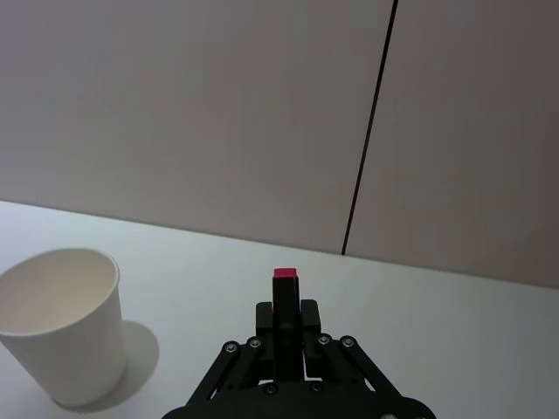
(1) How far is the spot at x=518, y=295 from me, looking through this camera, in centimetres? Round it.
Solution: 42 centimetres.
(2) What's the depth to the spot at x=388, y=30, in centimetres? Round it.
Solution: 32 centimetres.
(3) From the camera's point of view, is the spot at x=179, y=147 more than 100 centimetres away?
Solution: No.
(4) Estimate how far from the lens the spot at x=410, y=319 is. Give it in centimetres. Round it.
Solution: 39 centimetres.
